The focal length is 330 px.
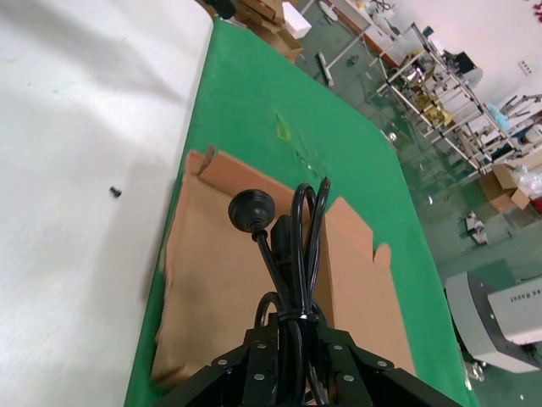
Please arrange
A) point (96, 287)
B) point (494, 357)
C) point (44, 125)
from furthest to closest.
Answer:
point (494, 357) → point (44, 125) → point (96, 287)

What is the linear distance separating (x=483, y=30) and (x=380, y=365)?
5.586 metres

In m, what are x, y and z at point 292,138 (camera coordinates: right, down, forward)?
(0.037, -0.126, 0.629)

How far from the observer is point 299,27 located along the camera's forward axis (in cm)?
182.8

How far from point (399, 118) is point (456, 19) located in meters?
1.593

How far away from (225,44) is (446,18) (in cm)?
485.2

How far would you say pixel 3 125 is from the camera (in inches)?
12.31

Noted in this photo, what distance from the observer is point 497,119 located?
4.621 m

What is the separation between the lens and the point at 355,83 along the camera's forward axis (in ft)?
12.559

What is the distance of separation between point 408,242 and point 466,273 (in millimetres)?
1802

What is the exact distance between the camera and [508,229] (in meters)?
4.531

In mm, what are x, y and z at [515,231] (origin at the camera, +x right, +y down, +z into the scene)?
(3464, 364, 4688)

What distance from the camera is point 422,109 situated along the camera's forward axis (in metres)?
4.473

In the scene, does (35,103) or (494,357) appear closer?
(35,103)

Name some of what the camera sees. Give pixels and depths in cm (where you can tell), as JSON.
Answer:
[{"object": "cord", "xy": [292, 246]}, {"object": "box floor", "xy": [212, 288], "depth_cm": 35.7}]

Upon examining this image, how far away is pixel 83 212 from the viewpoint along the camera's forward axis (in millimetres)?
318

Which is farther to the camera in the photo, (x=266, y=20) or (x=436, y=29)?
(x=436, y=29)

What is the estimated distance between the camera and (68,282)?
27.9cm
